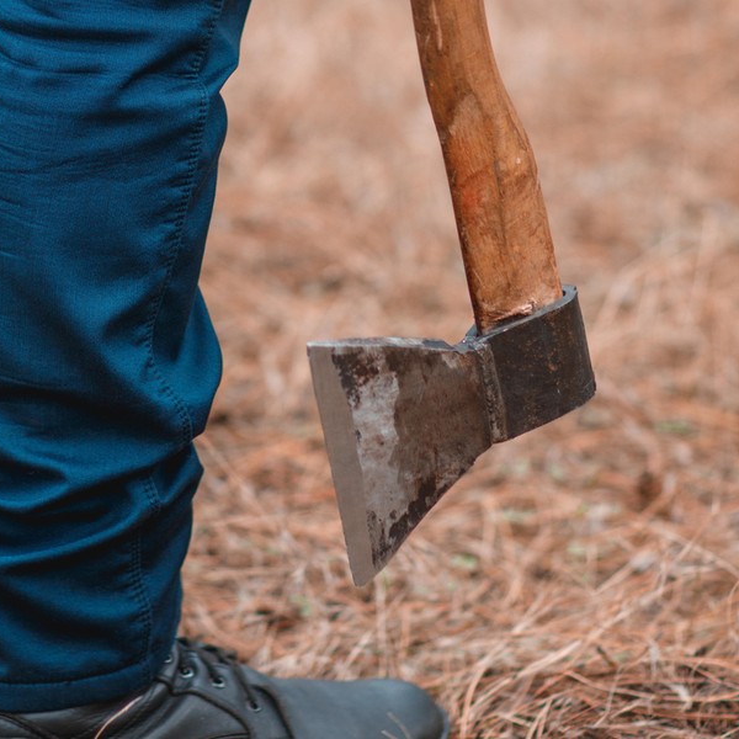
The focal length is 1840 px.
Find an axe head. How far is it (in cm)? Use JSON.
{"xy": [436, 415], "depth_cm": 103.5}
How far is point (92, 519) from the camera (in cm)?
103.4
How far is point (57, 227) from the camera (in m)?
0.98
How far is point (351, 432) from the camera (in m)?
1.01
